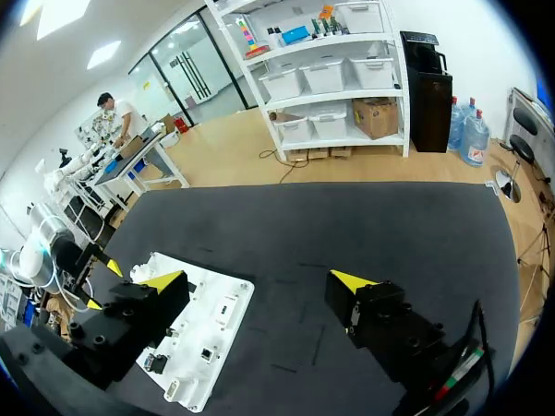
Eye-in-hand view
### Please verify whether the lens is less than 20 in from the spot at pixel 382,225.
Yes

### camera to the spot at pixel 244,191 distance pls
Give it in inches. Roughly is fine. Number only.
18

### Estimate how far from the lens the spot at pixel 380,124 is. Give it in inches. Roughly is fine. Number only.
47

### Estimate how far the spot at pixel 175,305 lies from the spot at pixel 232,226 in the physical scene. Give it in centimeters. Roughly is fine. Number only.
32

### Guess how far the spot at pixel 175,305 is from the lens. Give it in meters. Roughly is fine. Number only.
0.08

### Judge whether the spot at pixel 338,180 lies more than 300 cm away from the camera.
No

